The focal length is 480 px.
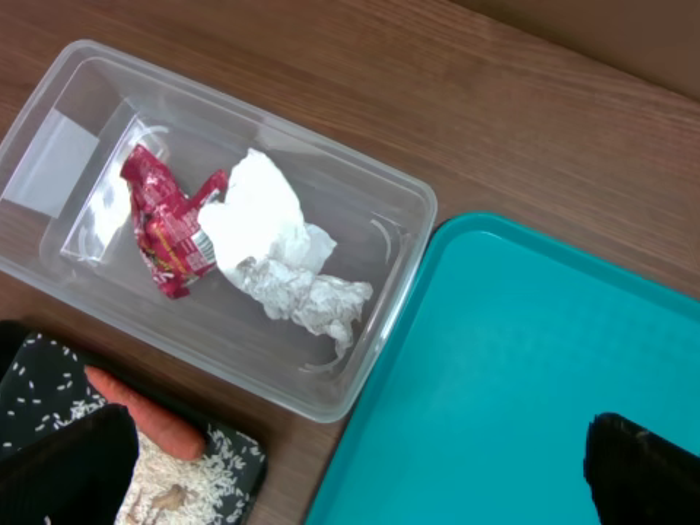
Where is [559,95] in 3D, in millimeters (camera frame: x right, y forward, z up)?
(205, 456, 163)

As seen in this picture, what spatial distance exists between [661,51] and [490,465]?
0.401 meters

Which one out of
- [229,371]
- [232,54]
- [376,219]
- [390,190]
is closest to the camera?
[390,190]

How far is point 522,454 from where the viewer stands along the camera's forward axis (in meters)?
0.406

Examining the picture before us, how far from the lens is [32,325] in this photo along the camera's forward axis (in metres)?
0.449

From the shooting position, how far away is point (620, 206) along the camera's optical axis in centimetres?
43.7

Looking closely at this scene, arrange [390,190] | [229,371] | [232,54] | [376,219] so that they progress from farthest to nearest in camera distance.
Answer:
[232,54]
[376,219]
[229,371]
[390,190]

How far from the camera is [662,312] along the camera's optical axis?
16.43 inches

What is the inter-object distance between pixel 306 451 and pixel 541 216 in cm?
30.3

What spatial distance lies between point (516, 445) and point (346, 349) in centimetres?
17.1

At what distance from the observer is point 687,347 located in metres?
0.412

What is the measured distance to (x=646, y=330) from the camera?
1.365ft

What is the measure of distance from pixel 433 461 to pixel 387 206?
22.8 cm

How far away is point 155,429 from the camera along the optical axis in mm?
405

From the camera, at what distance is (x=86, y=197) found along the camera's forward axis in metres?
0.452

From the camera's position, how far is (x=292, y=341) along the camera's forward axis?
0.428 m

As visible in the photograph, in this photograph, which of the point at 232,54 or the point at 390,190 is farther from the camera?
the point at 232,54

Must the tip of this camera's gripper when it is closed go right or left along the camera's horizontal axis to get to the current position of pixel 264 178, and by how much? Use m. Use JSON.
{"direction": "left", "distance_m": 0.075}

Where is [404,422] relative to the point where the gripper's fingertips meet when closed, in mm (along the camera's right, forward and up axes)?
(46, 320, -107)

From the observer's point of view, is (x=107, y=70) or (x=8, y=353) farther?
(x=8, y=353)

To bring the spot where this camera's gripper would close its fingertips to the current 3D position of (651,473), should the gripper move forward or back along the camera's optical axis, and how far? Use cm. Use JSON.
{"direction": "back", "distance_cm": 2.2}

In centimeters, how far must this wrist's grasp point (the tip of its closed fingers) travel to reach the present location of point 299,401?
30.5

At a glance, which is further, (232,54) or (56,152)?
(232,54)

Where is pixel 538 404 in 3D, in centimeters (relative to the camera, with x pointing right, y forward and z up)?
(16.7, 41.2, -12.6)

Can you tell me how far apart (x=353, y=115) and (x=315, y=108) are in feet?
0.125

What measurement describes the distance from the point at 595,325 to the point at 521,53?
0.274 m

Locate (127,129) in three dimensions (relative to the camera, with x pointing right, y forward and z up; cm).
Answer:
(-21.4, 46.2, 12.9)
